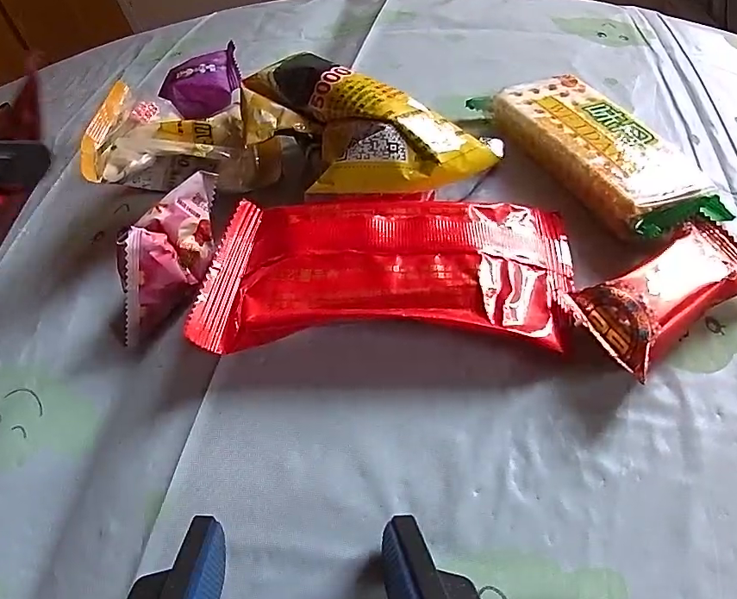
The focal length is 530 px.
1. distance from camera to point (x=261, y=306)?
6.1 in
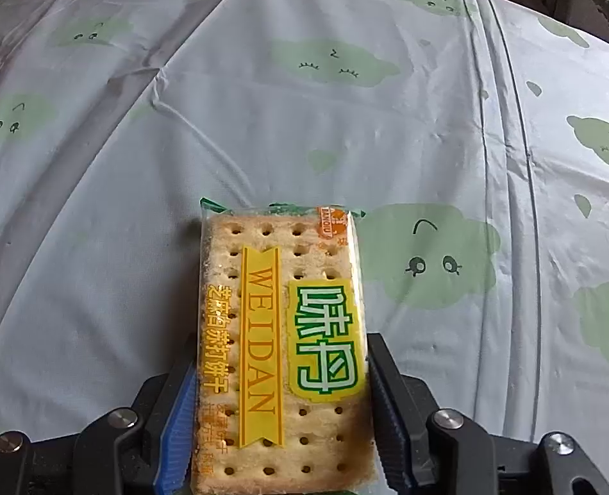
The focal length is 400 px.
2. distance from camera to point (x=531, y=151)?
6.9 in
